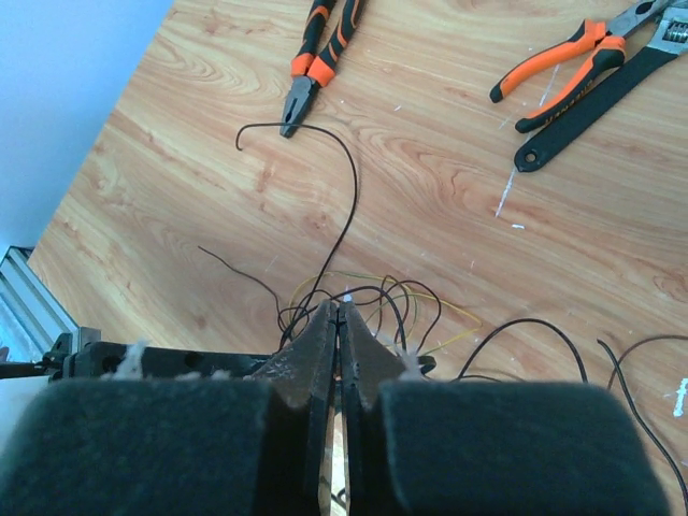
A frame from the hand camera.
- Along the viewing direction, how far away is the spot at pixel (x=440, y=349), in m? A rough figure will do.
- The depth is 0.34 m.
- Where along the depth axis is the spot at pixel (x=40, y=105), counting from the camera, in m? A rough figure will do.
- Somewhere near 0.58 m.
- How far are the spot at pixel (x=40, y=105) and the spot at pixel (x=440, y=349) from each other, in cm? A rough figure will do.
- approx 63 cm
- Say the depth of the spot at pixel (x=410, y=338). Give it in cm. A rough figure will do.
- Somewhere near 36 cm.
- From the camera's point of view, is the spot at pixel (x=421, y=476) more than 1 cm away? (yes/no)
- Yes
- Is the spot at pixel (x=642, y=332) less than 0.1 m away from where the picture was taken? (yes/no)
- No
